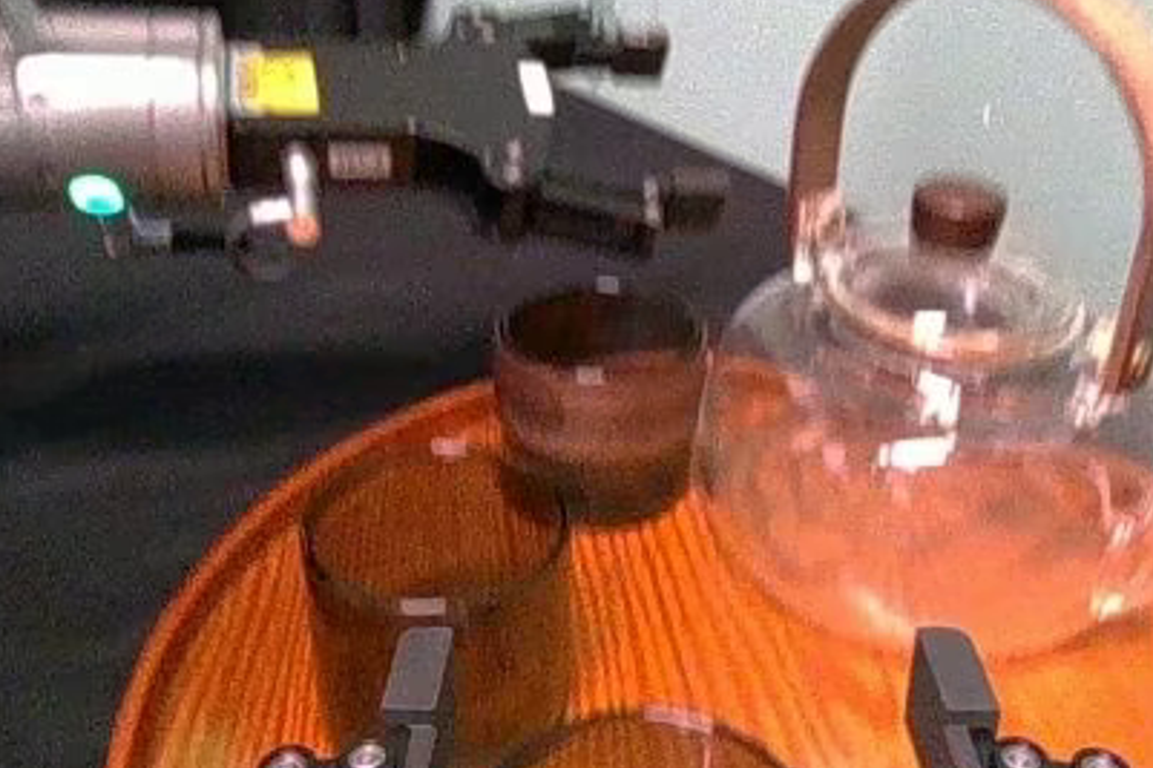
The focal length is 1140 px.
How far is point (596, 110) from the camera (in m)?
0.783
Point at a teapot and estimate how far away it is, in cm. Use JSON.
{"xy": [935, 441], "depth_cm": 30.2}
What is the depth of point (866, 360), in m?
0.315
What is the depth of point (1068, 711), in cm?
30.0
